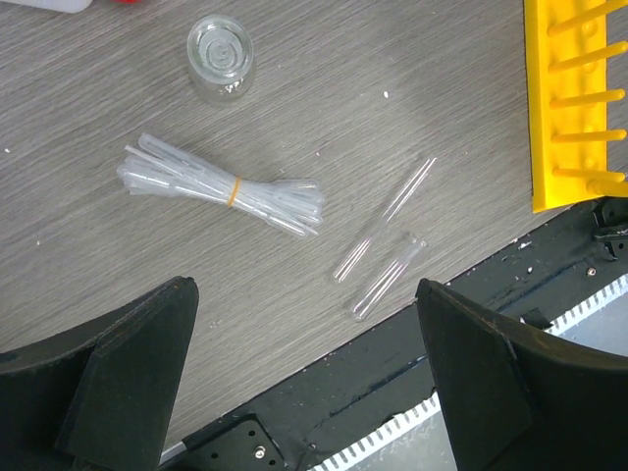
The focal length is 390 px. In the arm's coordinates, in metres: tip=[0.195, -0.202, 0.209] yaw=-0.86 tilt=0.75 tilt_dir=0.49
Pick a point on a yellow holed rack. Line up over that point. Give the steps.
Yellow holed rack: at (567, 51)
Going straight down, the gripper lands at: (263, 225)
Offset right in the picture ≈ 0.279 m
Offset up in the picture ≈ 0.157 m
Picture right, in the arm's axes = (cos(yaw), sin(yaw)) = (cos(-0.86), sin(-0.86)) = (0.652, -0.758)
Picture up, in the arm's axes = (-sin(yaw), cos(yaw)) = (0.758, 0.652)
Move = offset right · picture right + offset up · picture up = 0.279 · (0.652, -0.758) + 0.157 · (0.758, 0.652) = (0.301, -0.109) m
Target = tip + move = (0.195, -0.202) + (0.301, -0.109) = (0.496, -0.311) m
Distance to move = √(0.301² + (-0.109)²) = 0.320 m
Lined up already (within 0.02 m)? 0.320 ≥ 0.02, so no
